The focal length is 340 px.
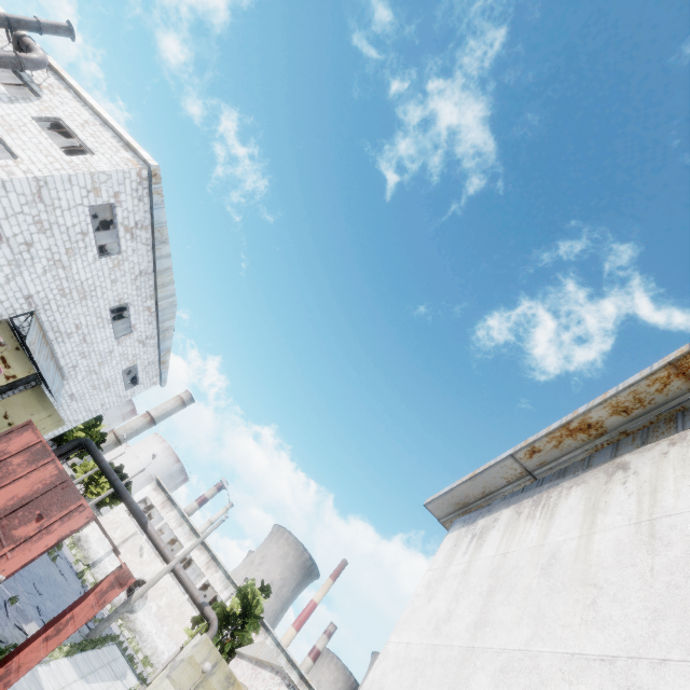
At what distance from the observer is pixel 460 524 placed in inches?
277

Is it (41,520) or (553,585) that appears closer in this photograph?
(553,585)

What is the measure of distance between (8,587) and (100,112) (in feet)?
65.2

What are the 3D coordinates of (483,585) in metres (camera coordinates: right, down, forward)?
(1.95, 3.39, 4.85)

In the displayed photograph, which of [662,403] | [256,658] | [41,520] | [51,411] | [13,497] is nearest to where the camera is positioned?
[662,403]

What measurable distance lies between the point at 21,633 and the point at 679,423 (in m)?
18.4

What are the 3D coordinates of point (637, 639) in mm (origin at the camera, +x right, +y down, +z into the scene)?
(2317, 2334, 2730)

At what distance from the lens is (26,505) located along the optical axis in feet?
28.0

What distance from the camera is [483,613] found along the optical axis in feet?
14.4

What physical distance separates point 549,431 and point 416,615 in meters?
3.69

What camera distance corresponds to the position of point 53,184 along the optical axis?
13.1 metres

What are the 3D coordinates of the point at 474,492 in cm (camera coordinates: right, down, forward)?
(259, 293, 688)

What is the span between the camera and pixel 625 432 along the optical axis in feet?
16.1

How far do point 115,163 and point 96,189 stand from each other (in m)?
1.38

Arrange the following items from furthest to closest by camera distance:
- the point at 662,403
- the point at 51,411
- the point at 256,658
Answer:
the point at 51,411
the point at 256,658
the point at 662,403

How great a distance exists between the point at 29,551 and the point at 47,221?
40.9 feet

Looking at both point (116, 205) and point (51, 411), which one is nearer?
point (116, 205)

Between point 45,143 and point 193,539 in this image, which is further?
point 193,539

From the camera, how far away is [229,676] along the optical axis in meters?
14.3

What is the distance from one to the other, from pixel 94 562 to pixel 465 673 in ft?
157

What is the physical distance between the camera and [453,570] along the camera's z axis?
230 inches

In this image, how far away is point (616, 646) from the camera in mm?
2820

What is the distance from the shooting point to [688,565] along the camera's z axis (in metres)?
2.87
